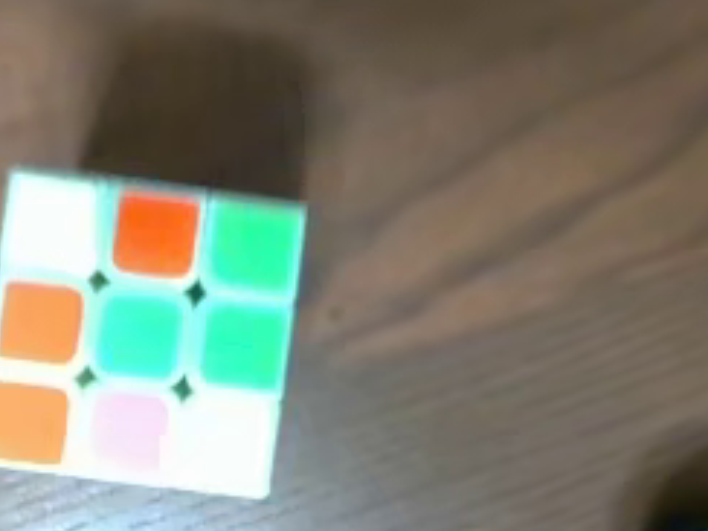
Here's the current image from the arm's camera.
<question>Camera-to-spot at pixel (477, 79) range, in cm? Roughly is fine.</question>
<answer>24</answer>
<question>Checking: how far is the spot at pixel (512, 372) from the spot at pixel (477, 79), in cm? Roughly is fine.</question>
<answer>7</answer>
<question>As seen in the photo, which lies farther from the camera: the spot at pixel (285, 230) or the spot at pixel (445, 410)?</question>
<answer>spot at pixel (445, 410)</answer>
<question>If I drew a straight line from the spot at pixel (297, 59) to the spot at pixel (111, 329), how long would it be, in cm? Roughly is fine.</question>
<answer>9</answer>
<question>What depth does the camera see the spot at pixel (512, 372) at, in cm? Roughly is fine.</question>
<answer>24</answer>
